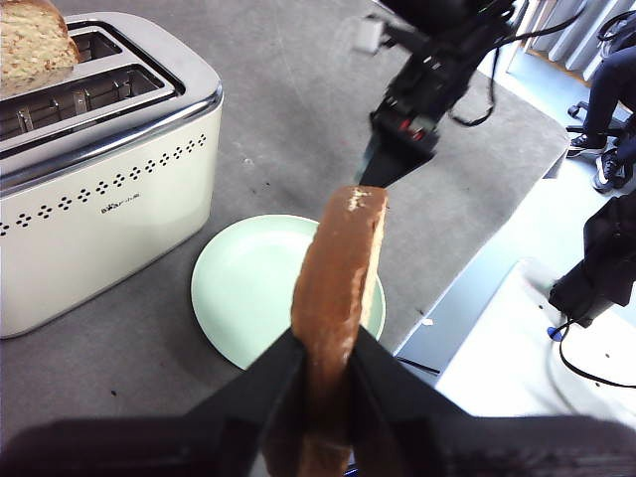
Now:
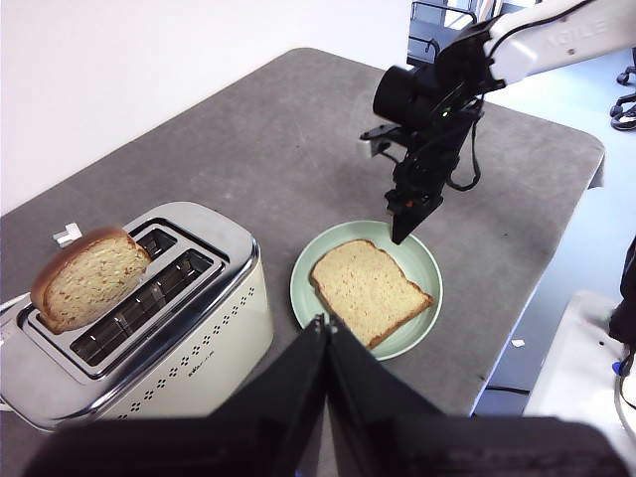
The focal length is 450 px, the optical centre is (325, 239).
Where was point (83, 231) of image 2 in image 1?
out of view
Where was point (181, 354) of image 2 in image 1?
[100, 175]
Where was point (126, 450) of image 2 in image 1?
on the gripper
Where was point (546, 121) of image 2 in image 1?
[522, 101]
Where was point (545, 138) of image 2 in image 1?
[519, 115]
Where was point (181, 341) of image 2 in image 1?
[104, 156]
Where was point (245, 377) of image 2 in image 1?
[164, 253]
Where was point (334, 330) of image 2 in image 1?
on the gripper
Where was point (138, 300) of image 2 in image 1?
[56, 103]
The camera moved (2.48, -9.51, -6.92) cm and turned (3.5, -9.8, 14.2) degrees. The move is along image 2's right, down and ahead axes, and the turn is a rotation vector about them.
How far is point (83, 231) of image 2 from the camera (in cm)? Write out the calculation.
In image 1: out of view, so can't triangulate
Estimated depth ≈ 75.2 cm
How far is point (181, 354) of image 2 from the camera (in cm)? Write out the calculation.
In image 1: (100, 175)
Lens distortion: small
Without the rotation = (100, 175) rotated by (-3.5, 9.8, -14.2) degrees = (185, 250)
Disparity in y = 250 - 354 = -104 px
Pixels from centre = 250 - 239 = 11 px
Depth = (focal length * move down - pixels from centre * move ahead) / disparity = (450 * (-9.51) - 11 * (-6.92)) / (-104) = (-4279.5 - (-76.12)) / (-104) = -4203.38 / (-104) = 40.4 cm
